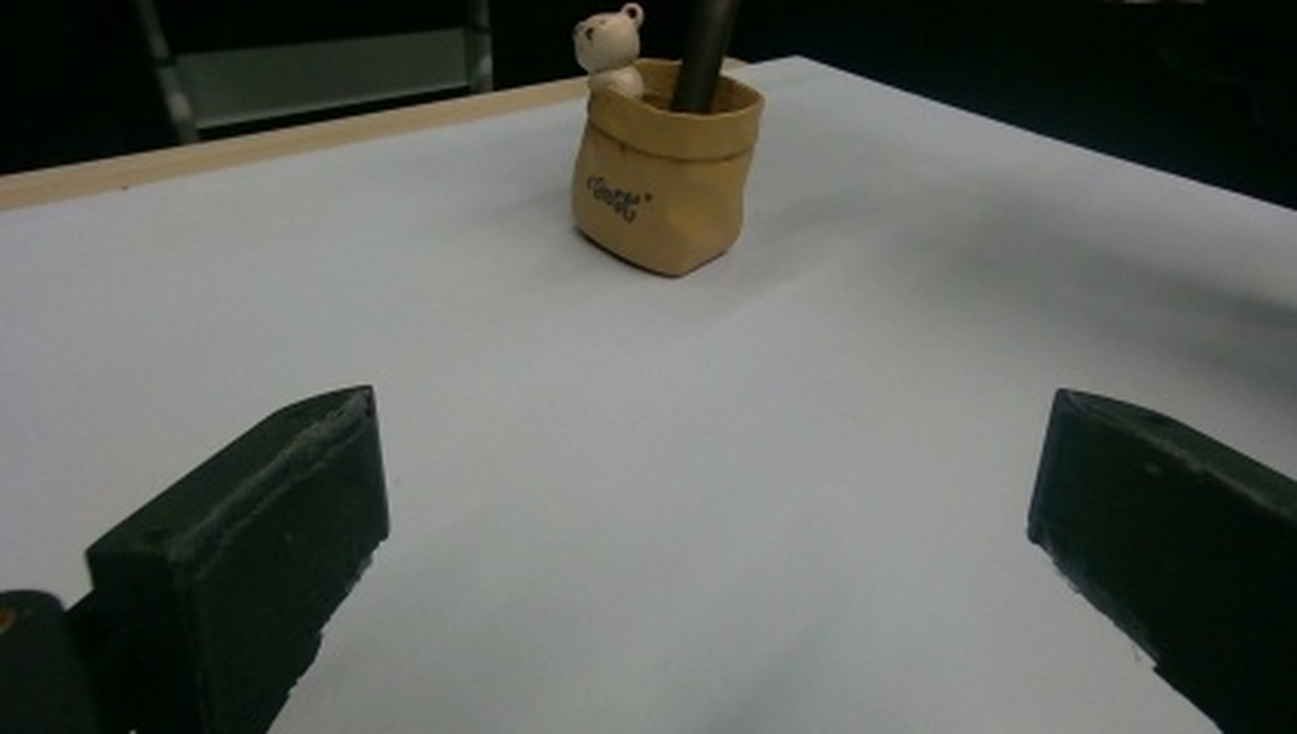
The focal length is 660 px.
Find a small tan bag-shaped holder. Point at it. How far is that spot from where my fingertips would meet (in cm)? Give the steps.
Where the fingertips would meet: pixel (708, 405), depth ≈ 11.2 cm
Small tan bag-shaped holder: pixel (665, 160), depth ≈ 27.7 cm
Forward = object depth − fingertip depth = 27.7 − 11.2 = 16.5 cm
Right of the fingertips ≈ -0.2 cm
Down from the fingertips ≈ -9.3 cm
Distance = √(forward² + right² + down²) = √(16.5² + (-0.2)² + (-9.3)²) = 18.9 cm
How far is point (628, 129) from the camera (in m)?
0.278
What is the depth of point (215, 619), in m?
0.055
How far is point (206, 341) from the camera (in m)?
0.242
